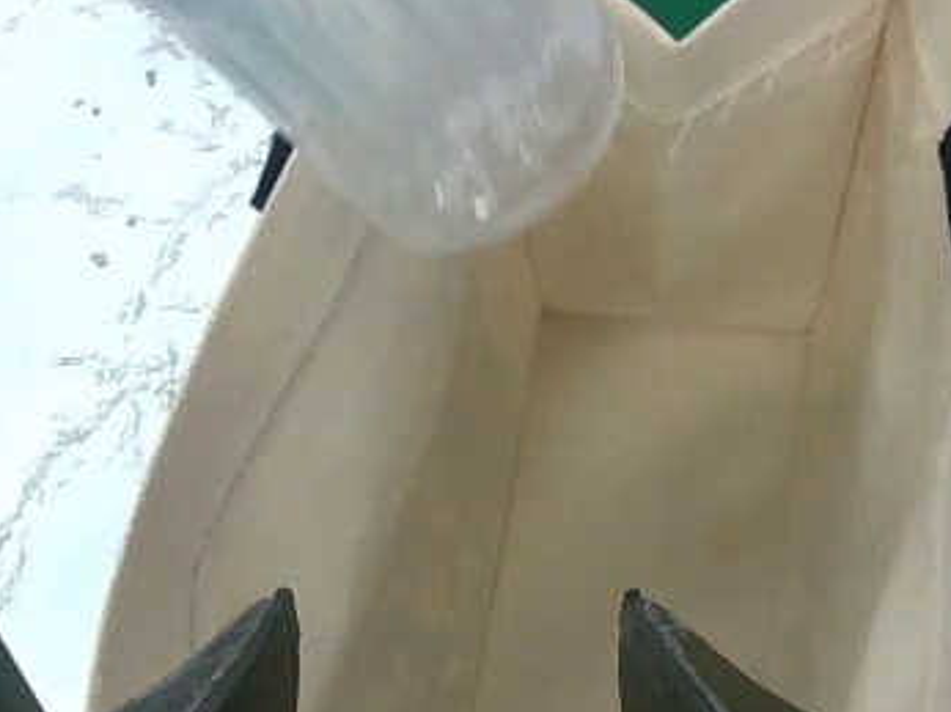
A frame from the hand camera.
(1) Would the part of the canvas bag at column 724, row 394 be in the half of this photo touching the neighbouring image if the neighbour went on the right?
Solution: yes
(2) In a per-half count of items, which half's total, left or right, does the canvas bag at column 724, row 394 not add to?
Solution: left
